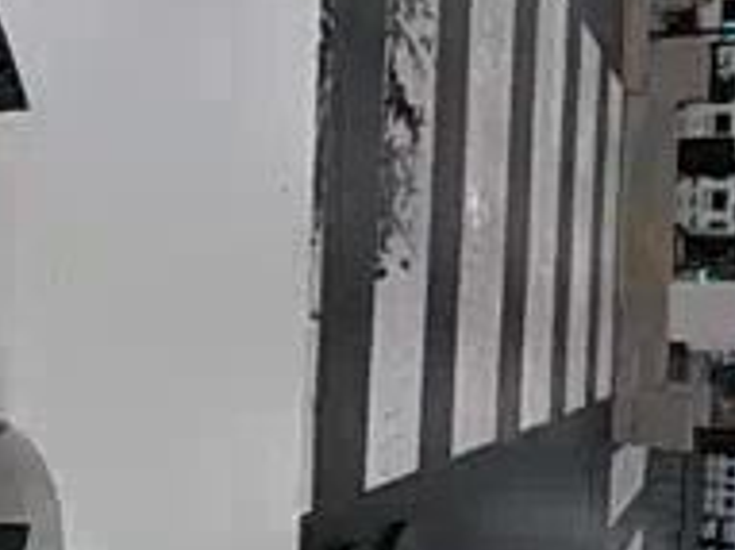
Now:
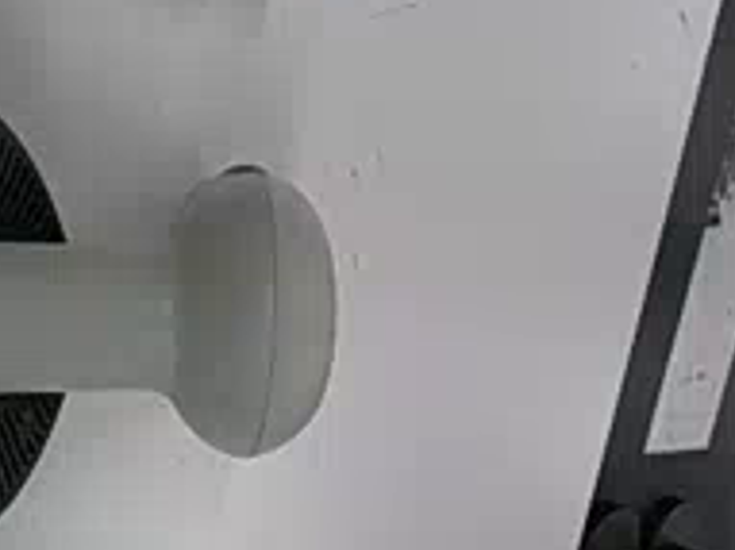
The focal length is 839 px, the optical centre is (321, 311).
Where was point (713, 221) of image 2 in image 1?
[380, 274]
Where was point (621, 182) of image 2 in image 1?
[268, 326]
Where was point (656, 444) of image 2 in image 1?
[373, 479]
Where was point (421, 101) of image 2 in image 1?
[96, 318]
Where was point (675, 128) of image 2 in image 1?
[301, 273]
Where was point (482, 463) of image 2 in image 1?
out of view
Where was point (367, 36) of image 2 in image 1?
[43, 284]
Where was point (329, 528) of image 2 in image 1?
out of view
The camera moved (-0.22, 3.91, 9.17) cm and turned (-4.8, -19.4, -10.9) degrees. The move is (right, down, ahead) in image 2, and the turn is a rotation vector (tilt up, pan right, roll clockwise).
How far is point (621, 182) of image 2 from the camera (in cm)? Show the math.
Same point in image 1: (268, 326)
Lens distortion: small
Without the rotation = (268, 326) rotated by (4.8, 19.4, 10.9) degrees = (562, 272)
Parallax in y = 272 - 182 = 90 px
Pixels from centre = 272 - 311 = -39 px
Depth = (focal length × move down - pixels from centre × move ahead) / parallax = (839 × 3.91 - (-39) × 9.17) / 90 = (3280.49 - (-357.63)) / 90 = 3638.12 / 90 = 40.4 cm
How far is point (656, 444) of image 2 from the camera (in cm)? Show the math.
Same point in image 1: (373, 479)
Lens distortion: small
Without the rotation = (373, 479) rotated by (4.8, 19.4, 10.9) degrees = (642, 452)
Parallax in x = 642 - 656 = -14 px
Pixels from centre = 642 - 321 = 321 px
Depth = (focal length × move right - pixels from centre × move ahead) / parallax = (839 × (-0.22) - 321 × 9.17) / (-14) = (-184.58 - 2943.57) / (-14) = -3128.15 / (-14) = 223.4 cm
